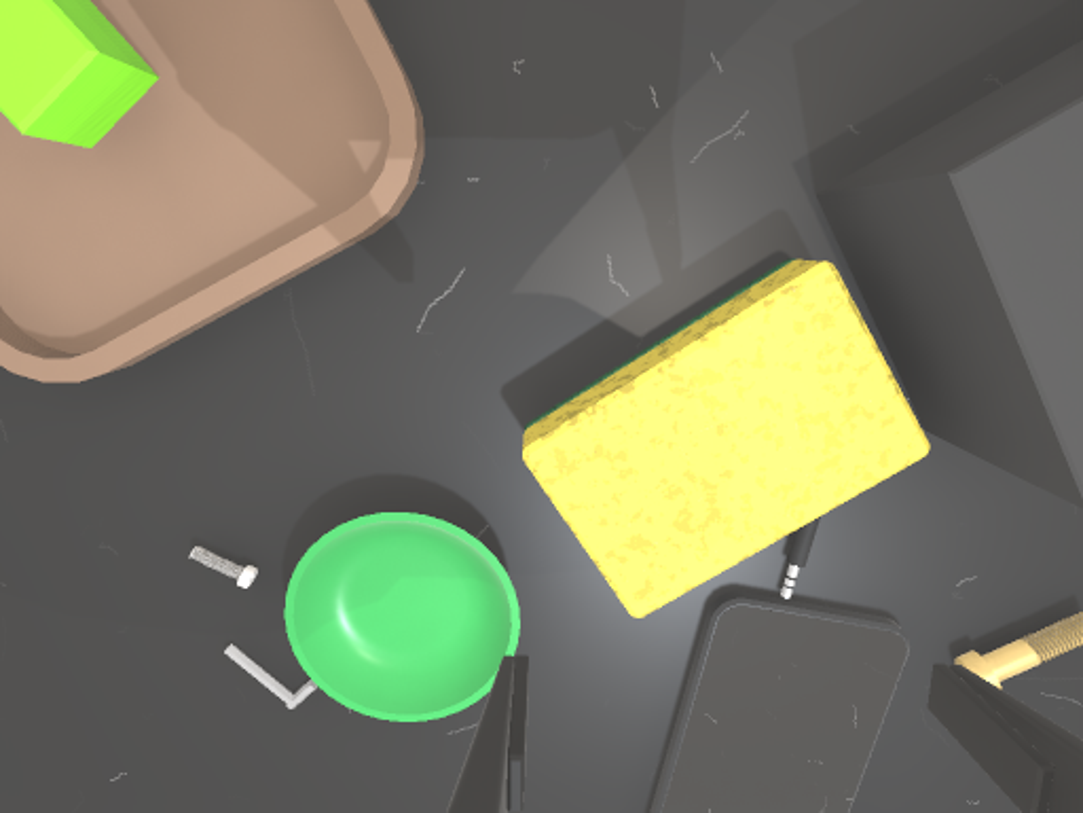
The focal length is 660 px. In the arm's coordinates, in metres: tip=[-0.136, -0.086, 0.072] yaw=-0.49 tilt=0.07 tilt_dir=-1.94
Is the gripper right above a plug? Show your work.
Plug: pixel (798, 553)
Spot straight below the gripper: (645, 487)
Offset right in the picture ≈ 0.060 m
Offset up in the picture ≈ -0.034 m
Picture right, in the arm's axes = (cos(yaw), sin(yaw)) = (cos(-0.49), sin(-0.49)) = (0.882, -0.471)
Picture up, in the arm's axes = (-sin(yaw), cos(yaw)) = (0.471, 0.882)
Move = offset right * picture right + offset up * picture up = 0.060 * (0.882, -0.471) + (-0.034) * (0.471, 0.882) = (0.037, -0.058) m
Target = tip + move = (-0.136, -0.086) + (0.037, -0.058) = (-0.099, -0.144) m
Length of the move = sqrt(0.037^2 + (-0.058)^2) = 0.069 m
Lined up (within 0.02 m)? 0.069 >= 0.02, so no
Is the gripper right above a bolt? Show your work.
Bolt: pixel (225, 566)
Spot straight below the gripper: (645, 487)
Offset right in the picture ≈ -0.146 m
Offset up in the picture ≈ -0.041 m
Picture right, in the arm's axes = (cos(yaw), sin(yaw)) = (cos(-0.49), sin(-0.49)) = (0.882, -0.471)
Picture up, in the arm's axes = (-sin(yaw), cos(yaw)) = (0.471, 0.882)
Move = offset right * picture right + offset up * picture up = -0.146 * (0.882, -0.471) + (-0.041) * (0.471, 0.882) = (-0.148, 0.033) m
Target = tip + move = (-0.136, -0.086) + (-0.148, 0.033) = (-0.284, -0.053) m
Length of the move = sqrt((-0.148)^2 + 0.033^2) = 0.152 m
Lined up (within 0.02 m)? 0.152 >= 0.02, so no
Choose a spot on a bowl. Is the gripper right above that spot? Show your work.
Bowl: pixel (400, 617)
Spot straight below the gripper: (645, 487)
Offset right in the picture ≈ -0.083 m
Offset up in the picture ≈ -0.063 m
Picture right, in the arm's axes = (cos(yaw), sin(yaw)) = (cos(-0.49), sin(-0.49)) = (0.882, -0.471)
Picture up, in the arm's axes = (-sin(yaw), cos(yaw)) = (0.471, 0.882)
Move = offset right * picture right + offset up * picture up = -0.083 * (0.882, -0.471) + (-0.063) * (0.471, 0.882) = (-0.103, -0.016) m
Target = tip + move = (-0.136, -0.086) + (-0.103, -0.016) = (-0.239, -0.102) m
Length of the move = sqrt((-0.103)^2 + (-0.016)^2) = 0.104 m
Lined up (within 0.02 m)? 0.104 >= 0.02, so no
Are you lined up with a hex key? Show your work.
Hex key: pixel (271, 680)
Spot straight below the gripper: (645, 487)
Offset right in the picture ≈ -0.134 m
Offset up in the picture ≈ -0.091 m
Picture right, in the arm's axes = (cos(yaw), sin(yaw)) = (cos(-0.49), sin(-0.49)) = (0.882, -0.471)
Picture up, in the arm's axes = (-sin(yaw), cos(yaw)) = (0.471, 0.882)
Move = offset right * picture right + offset up * picture up = -0.134 * (0.882, -0.471) + (-0.091) * (0.471, 0.882) = (-0.161, -0.017) m
Target = tip + move = (-0.136, -0.086) + (-0.161, -0.017) = (-0.297, -0.103) m
Length of the move = sqrt((-0.161)^2 + (-0.017)^2) = 0.162 m
Lined up (within 0.02 m)? 0.162 >= 0.02, so no
